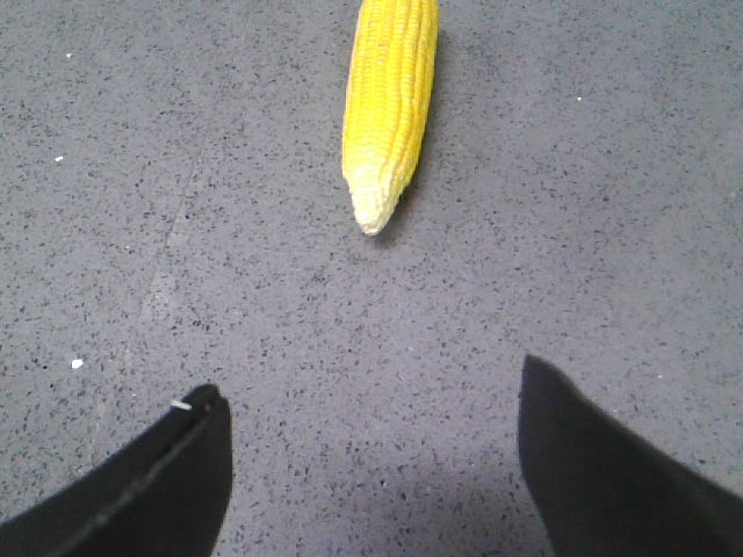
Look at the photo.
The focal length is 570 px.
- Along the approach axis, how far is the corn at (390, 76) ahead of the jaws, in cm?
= 23.0
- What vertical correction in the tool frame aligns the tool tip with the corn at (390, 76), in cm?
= 5.8 up
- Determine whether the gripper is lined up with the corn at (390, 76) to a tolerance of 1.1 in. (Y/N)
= N
